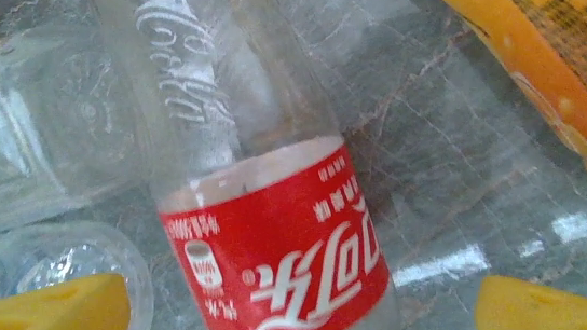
Question: If the arms must not cross, with one working from the image's left and the other from its right, which object goes to the right arm, the red-labelled Coca-Cola bottle at x=274, y=279 or the yellow-orange labelled bottle at x=513, y=0? Return JSON.
Answer: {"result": "the yellow-orange labelled bottle"}

Question: With x increasing rightward in the image, would sorting the list [the yellow-orange labelled bottle at x=513, y=0, the red-labelled Coca-Cola bottle at x=274, y=279] by ascending x leave it unchanged? Return JSON.
Answer: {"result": "no"}

Question: If you swept your eyes down from the top edge of the picture, which of the red-labelled Coca-Cola bottle at x=274, y=279 or the yellow-orange labelled bottle at x=513, y=0 would you come to first? Return JSON.
Answer: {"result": "the yellow-orange labelled bottle"}

